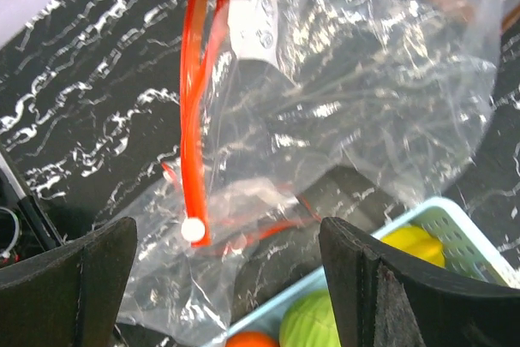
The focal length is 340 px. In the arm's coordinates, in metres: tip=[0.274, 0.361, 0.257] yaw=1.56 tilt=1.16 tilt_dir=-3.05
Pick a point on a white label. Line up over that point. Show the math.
White label: at (252, 12)
Going straight down, the gripper lands at: (282, 255)
Gap right in the picture ~ 0.008 m, ignoring height (the point only appears left of the landing spot because of the viewpoint)
Gap up in the picture ~ 0.130 m
Picture right, in the arm's axes = (cos(yaw), sin(yaw)) = (cos(1.56), sin(1.56)) = (0.011, 1.000)
Picture up, in the arm's axes = (-sin(yaw), cos(yaw)) = (-1.000, 0.011)
Move = gap right * picture right + gap up * picture up = 0.008 * (0.011, 1.000) + 0.130 * (-1.000, 0.011) = (-0.130, 0.009) m
Target = tip + move = (0.274, 0.361) + (-0.130, 0.009) = (0.144, 0.370) m
Distance to move = sqrt((-0.130)**2 + 0.009**2) = 0.130 m
Already lined up (within 0.02 m)? 0.130 >= 0.02, so no
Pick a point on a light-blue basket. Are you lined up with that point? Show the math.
Light-blue basket: at (471, 256)
Going straight down, the gripper lands at: (282, 255)
Gap right in the picture ~ 0.163 m
Gap up in the picture ~ -0.008 m
Picture right, in the arm's axes = (cos(yaw), sin(yaw)) = (cos(1.56), sin(1.56)) = (0.011, 1.000)
Picture up, in the arm's axes = (-sin(yaw), cos(yaw)) = (-1.000, 0.011)
Move = gap right * picture right + gap up * picture up = 0.163 * (0.011, 1.000) + (-0.008) * (-1.000, 0.011) = (0.010, 0.163) m
Target = tip + move = (0.274, 0.361) + (0.010, 0.163) = (0.284, 0.524) m
Distance to move = sqrt(0.010**2 + 0.163**2) = 0.163 m
Lined up (within 0.02 m)? 0.163 >= 0.02, so no
